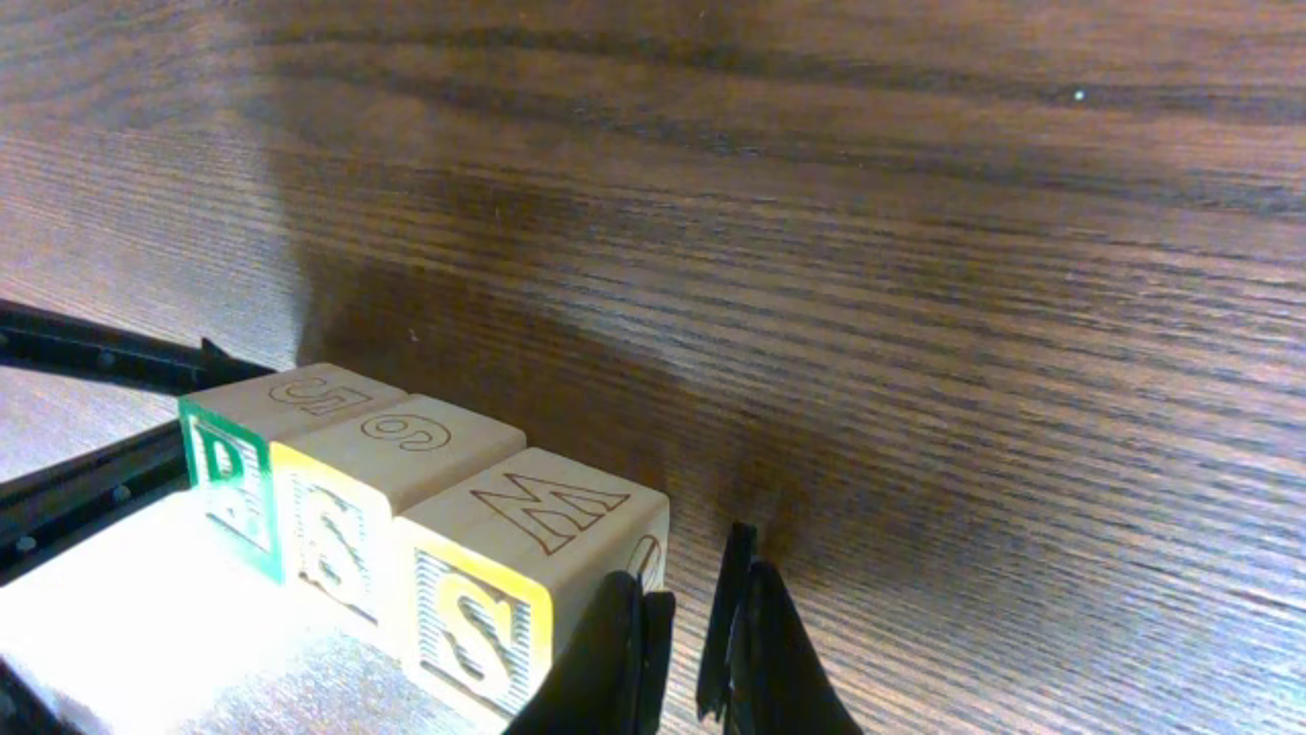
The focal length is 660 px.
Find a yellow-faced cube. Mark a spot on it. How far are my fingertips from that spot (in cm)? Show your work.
Where the fingertips would meet: pixel (645, 609), depth ≈ 9.5 cm
Yellow-faced cube: pixel (515, 542), depth ≈ 9.1 cm
Forward = object depth - fingertip depth = 9.1 - 9.5 = -0.4 cm
Right of the fingertips ≈ -1.8 cm
Down from the fingertips ≈ -1.1 cm
Straight-line distance = √(forward² + right² + down²) = √((-0.4)² + (-1.8)² + (-1.1)²) = 2.1 cm
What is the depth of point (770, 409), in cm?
9.5
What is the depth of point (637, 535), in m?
0.10
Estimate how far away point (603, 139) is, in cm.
9.9
